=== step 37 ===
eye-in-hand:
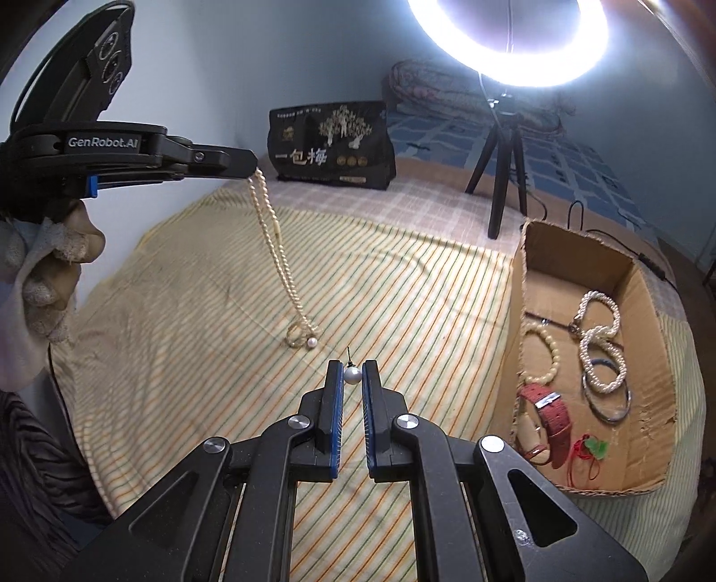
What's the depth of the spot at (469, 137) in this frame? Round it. 70 cm.
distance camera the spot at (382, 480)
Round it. 7 cm.
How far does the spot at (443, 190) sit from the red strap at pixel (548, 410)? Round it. 40 cm.
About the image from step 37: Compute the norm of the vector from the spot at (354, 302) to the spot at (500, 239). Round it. 23 cm.
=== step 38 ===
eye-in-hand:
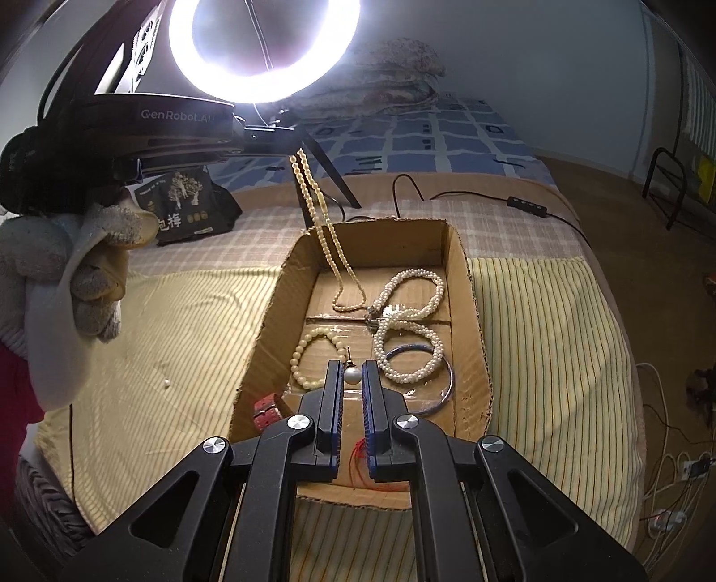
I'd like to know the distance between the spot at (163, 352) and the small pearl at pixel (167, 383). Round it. 5 cm.
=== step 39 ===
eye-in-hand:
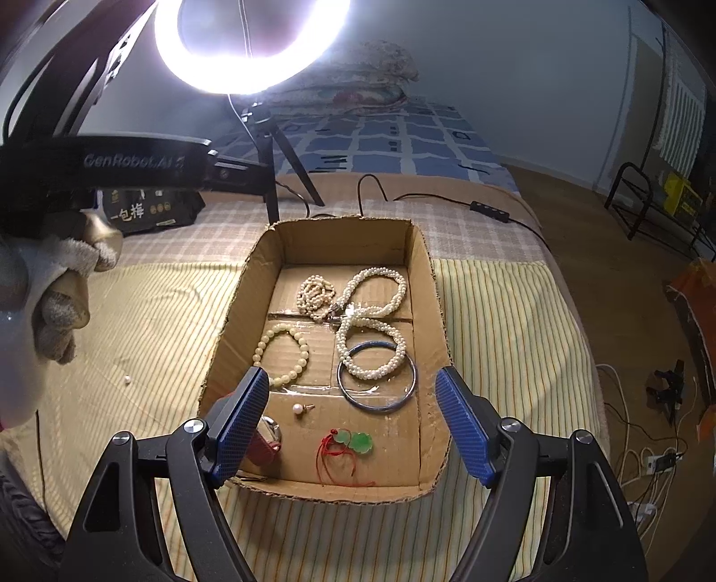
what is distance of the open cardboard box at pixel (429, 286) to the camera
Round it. 24 cm.
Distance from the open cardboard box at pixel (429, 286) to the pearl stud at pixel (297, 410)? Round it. 16 cm.
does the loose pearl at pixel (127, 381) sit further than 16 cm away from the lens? Yes.
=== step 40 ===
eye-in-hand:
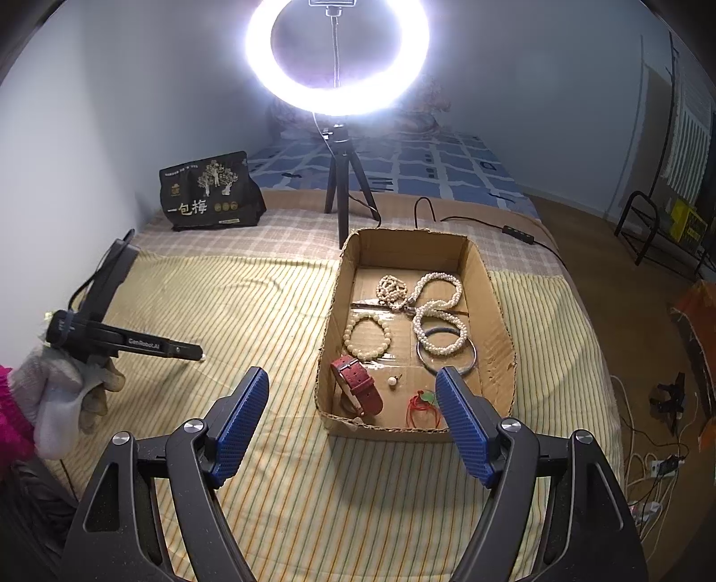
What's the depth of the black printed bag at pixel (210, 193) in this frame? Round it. 48 cm.
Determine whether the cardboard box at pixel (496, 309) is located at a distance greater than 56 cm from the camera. No.
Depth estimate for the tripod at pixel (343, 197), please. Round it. 43 cm.
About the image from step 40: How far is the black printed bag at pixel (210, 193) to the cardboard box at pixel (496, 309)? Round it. 54 cm.
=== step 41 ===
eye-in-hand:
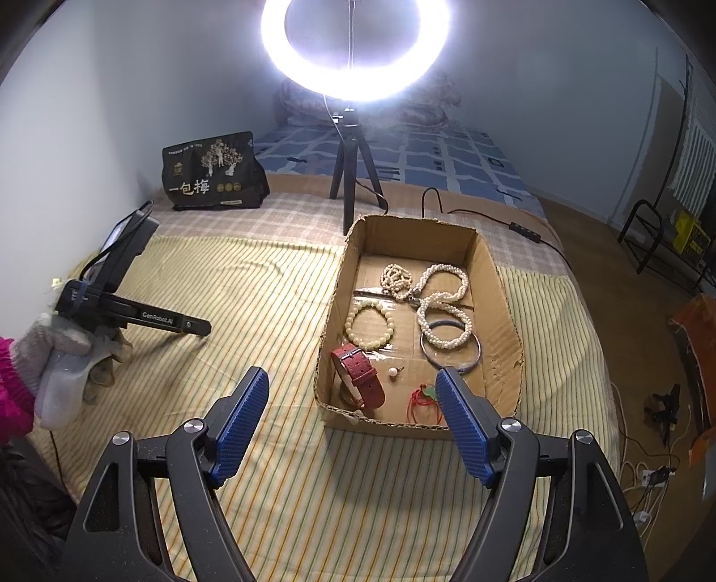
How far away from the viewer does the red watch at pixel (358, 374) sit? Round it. 20 cm.
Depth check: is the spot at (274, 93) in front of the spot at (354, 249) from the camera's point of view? No.
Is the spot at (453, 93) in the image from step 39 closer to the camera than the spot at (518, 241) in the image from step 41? No.
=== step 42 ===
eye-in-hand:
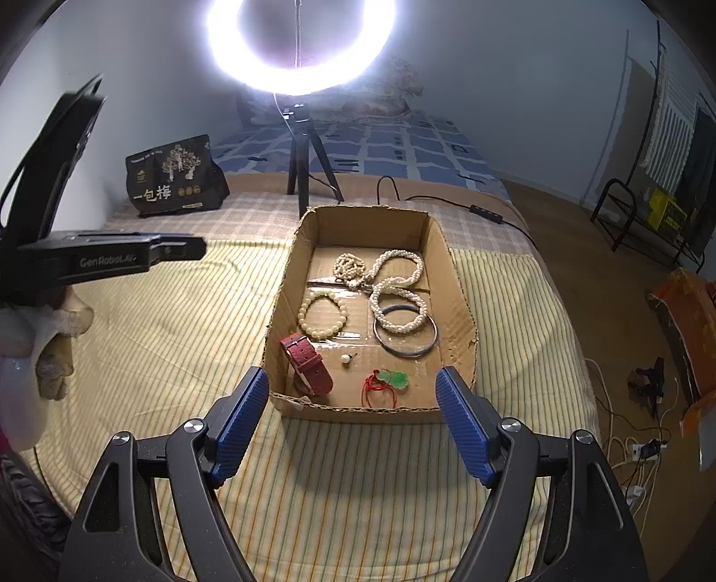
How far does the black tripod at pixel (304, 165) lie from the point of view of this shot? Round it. 40 cm.
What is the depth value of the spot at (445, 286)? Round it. 30 cm.
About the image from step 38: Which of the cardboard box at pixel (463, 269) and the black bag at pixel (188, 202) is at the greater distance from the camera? The black bag.
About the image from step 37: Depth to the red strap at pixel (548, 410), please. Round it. 12 cm.
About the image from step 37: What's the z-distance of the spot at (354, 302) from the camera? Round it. 28 cm.
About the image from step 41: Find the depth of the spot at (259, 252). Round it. 40 cm.
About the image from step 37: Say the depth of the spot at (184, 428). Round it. 20 cm.
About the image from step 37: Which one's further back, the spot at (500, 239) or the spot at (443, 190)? The spot at (443, 190).
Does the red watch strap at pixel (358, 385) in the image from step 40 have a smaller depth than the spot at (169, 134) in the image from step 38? No.
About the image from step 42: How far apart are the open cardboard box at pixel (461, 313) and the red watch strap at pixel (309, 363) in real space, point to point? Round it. 15 cm.
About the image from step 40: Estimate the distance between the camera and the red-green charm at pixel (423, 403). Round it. 25 cm.
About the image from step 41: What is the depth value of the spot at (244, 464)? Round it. 20 cm.
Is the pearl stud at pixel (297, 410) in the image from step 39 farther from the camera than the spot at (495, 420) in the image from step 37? Yes.
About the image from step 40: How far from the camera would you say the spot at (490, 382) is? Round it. 25 cm.
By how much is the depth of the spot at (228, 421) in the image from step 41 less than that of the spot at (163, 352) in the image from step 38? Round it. 24 cm.
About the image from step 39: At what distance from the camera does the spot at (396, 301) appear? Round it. 28 cm.
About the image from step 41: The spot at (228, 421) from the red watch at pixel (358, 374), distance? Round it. 14 cm.
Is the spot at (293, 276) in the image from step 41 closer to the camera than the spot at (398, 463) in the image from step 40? No.
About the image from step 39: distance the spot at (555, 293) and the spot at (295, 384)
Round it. 33 cm.
